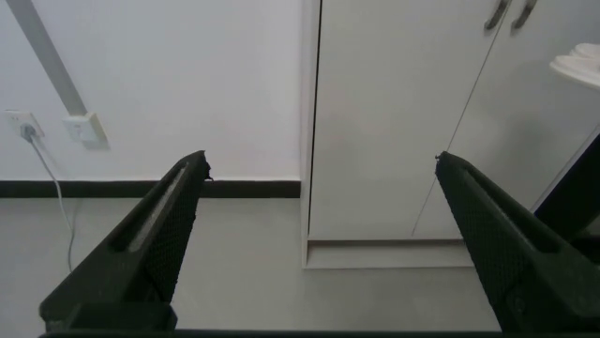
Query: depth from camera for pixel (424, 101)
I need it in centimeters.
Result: 44.3 cm
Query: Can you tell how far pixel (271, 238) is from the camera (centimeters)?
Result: 80.3 cm
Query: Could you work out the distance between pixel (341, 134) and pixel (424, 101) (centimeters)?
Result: 12.9 cm
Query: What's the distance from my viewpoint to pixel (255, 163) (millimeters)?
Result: 823 mm
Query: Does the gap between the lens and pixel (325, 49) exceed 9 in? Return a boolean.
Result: true
